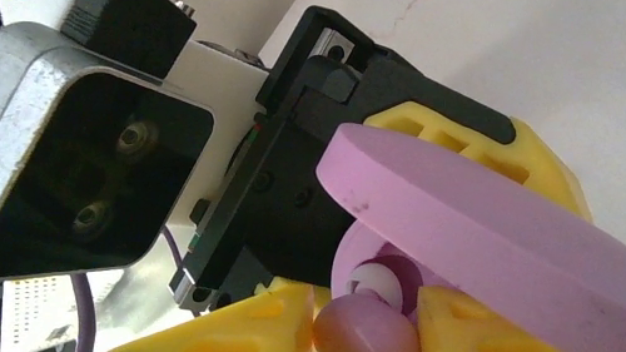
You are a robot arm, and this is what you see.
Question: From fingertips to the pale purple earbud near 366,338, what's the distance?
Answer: 0.5 in

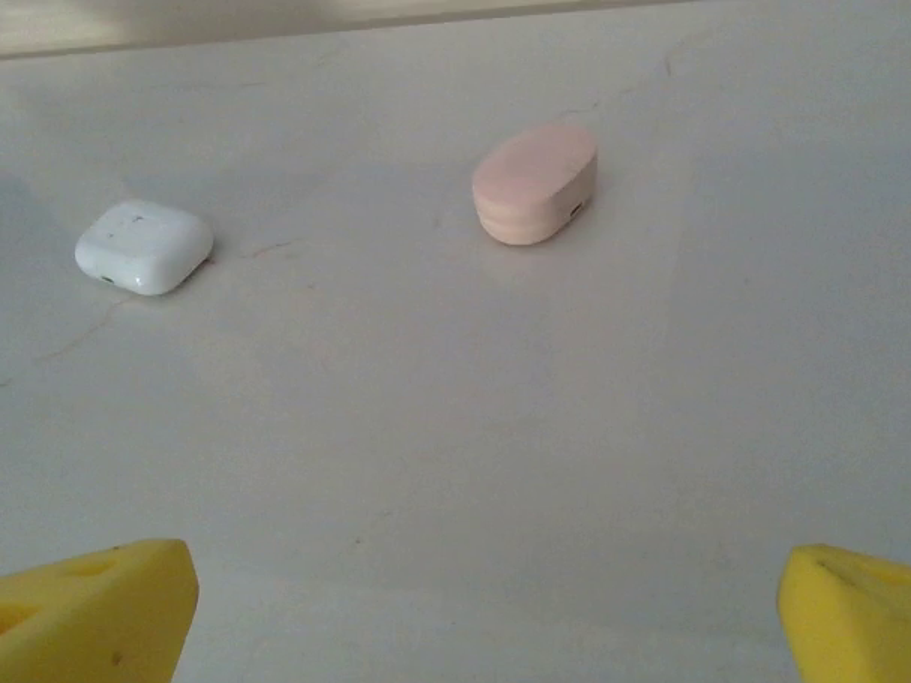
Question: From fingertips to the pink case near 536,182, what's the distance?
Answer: 6.7 in

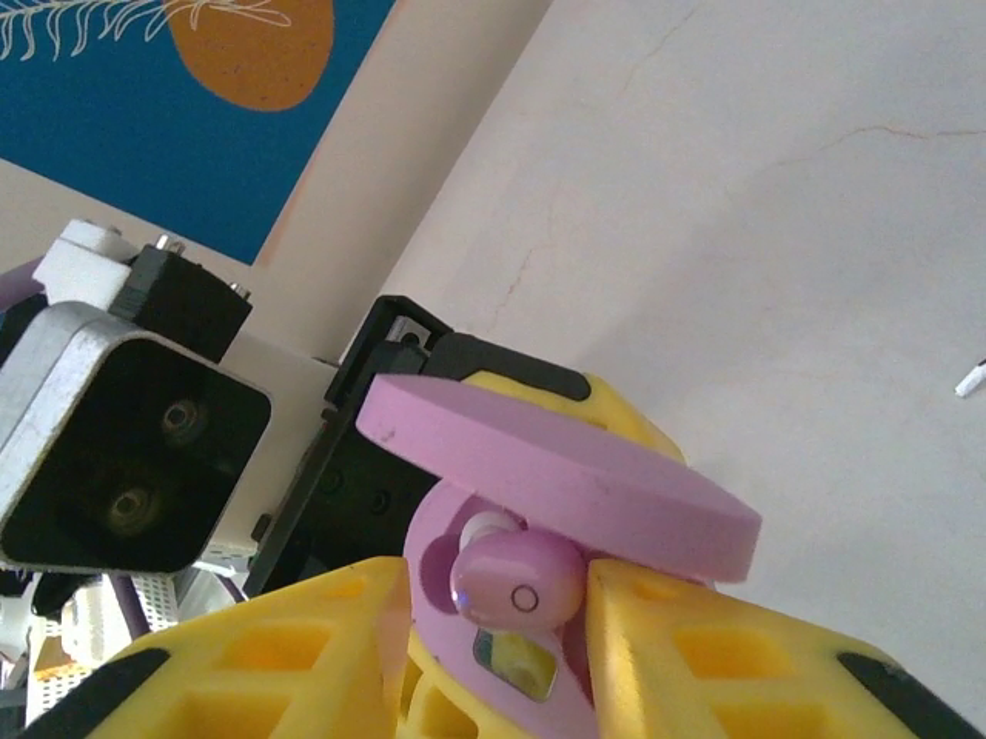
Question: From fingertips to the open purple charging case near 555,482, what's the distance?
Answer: 1.1 in

